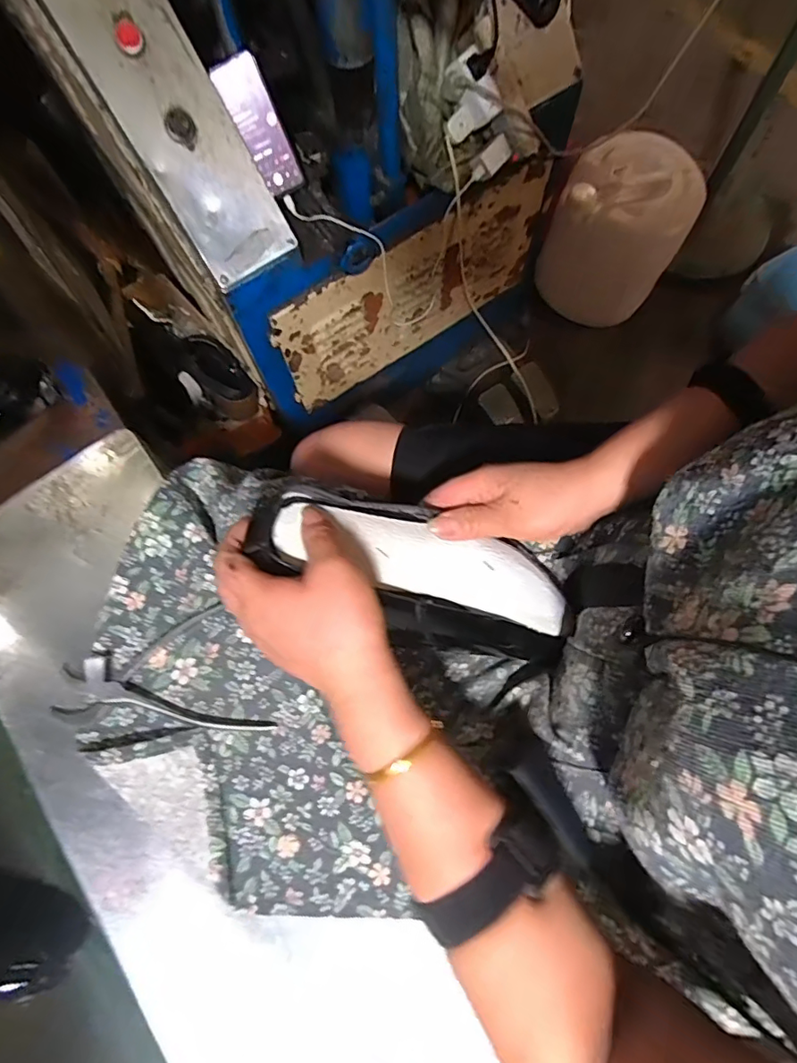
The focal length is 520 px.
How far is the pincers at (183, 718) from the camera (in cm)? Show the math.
Opposite edges: (78, 749), (278, 726)
Physical size: about 16.9 cm
Size in pixels = sqrt((278 - 78)^2 + (749 - 726)^2) = 201 px
Depth = focal length * physical size / size in pixels = 520 * 16.9 / 201 = 43.7 cm
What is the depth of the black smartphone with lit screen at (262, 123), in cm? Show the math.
Opposite edges: (228, 59), (294, 191)
Physical size: about 20.1 cm
Size in pixels = sqrt((294 - 228)^2 + (191 - 59)^2) = 148 px
Depth = focal length * physical size / size in pixels = 520 * 20.1 / 148 = 70.6 cm
